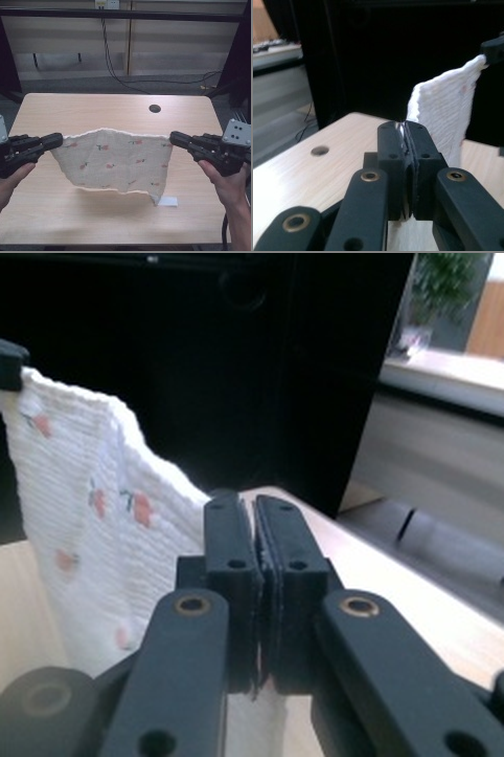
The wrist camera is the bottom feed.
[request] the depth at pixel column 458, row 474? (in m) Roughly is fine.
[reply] 1.68 meters
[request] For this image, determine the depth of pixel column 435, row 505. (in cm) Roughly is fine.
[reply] 178 centimeters
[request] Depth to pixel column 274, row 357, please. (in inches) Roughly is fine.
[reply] 46 inches
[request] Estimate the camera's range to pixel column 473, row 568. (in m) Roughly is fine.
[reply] 1.97 meters
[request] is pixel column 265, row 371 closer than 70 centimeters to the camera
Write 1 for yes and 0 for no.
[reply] 0
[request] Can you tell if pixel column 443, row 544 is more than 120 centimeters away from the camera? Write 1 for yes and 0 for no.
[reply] 1
